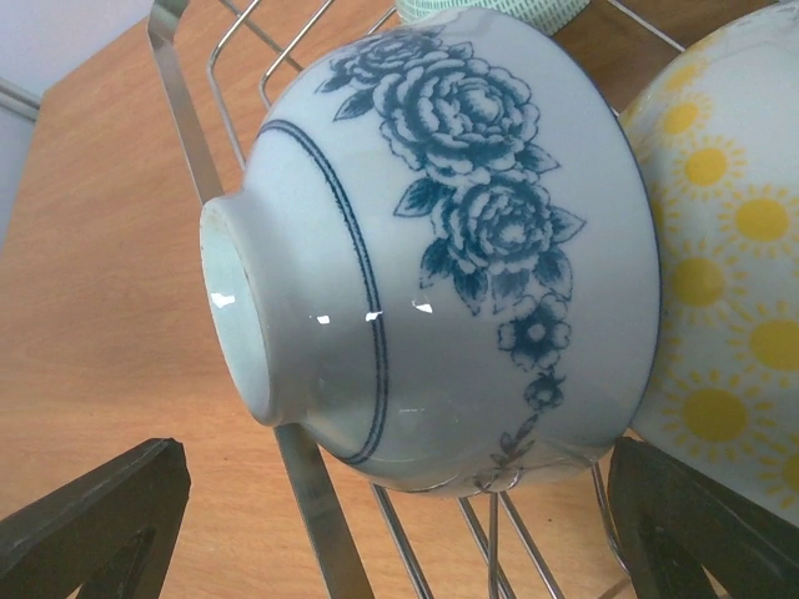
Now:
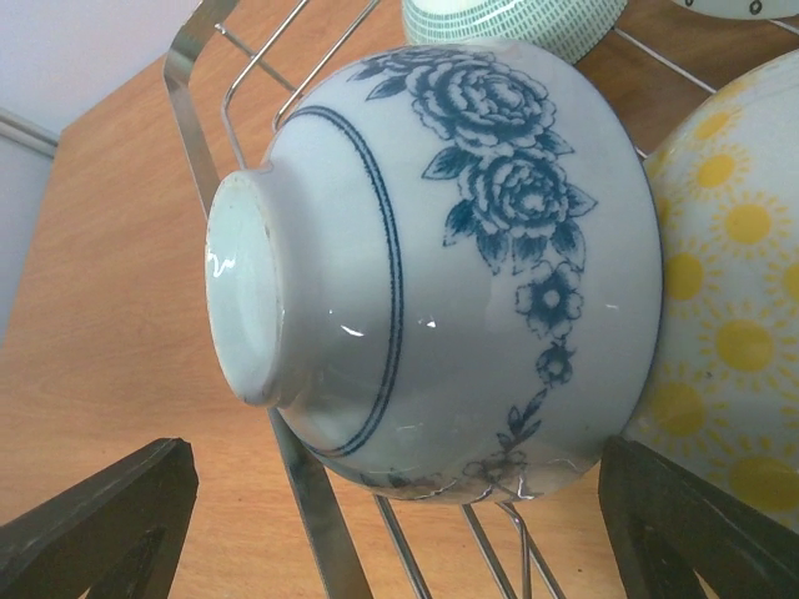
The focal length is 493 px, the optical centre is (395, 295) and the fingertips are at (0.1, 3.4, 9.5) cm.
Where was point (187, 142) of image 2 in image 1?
[174, 107]
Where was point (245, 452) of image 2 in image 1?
[230, 413]
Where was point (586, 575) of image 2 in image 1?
[555, 525]
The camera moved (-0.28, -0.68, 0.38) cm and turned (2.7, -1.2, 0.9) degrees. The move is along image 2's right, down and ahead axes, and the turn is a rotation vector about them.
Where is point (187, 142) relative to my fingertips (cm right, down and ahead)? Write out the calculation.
Match in image 1: (174, 107)
Lens distortion: small
With the camera's turn undone = (174, 107) rotated by (-2.7, 1.2, -0.9) degrees = (187, 138)
Disparity in y = 138 - 142 = -4 px, too small to triangulate
Estimated depth ≈ 21.8 cm
Right of the camera = (x - centre x) · depth / focal length = (187 - 395) · 21.8 / 493 = -9.2 cm
Down from the camera = (y - centre y) · depth / focal length = (142 - 295) · 21.8 / 493 = -6.8 cm
From the fingertips = (right, down, depth) - fingertips = (-9.2, -6.8, 21.8) - (0.1, 3.4, 9.5) = (-9.3, -10.2, 12.3) cm
Would the fingertips close on that exact spot? no
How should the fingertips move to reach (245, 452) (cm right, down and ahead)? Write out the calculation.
Match in image 1: (230, 413)
Lens distortion: small
With the camera's turn undone = (230, 413) rotated by (-2.7, 1.2, -0.9) degrees = (241, 439)
Disparity in y = 439 - 452 = -13 px
Pixels from centre = 439 - 295 = 144 px
Depth = (focal length · move down - pixels from centre · move ahead) / disparity = (493 · (-0.68) - 144 · 0.38) / (-13) = (-335.24 - 54.72) / (-13) = -389.96 / (-13) = 30.0 cm
Right of the camera = (x - centre x) · depth / focal length = (245 - 395) · 30.0 / 493 = -9.1 cm
Down from the camera = (y - centre y) · depth / focal length = (452 - 295) · 30.0 / 493 = 9.6 cm
From the fingertips = (right, down, depth) - fingertips = (-9.1, 9.6, 30.0) - (0.1, 3.4, 9.5) = (-9.2, 6.2, 20.5) cm
Would the fingertips close on that exact spot? no
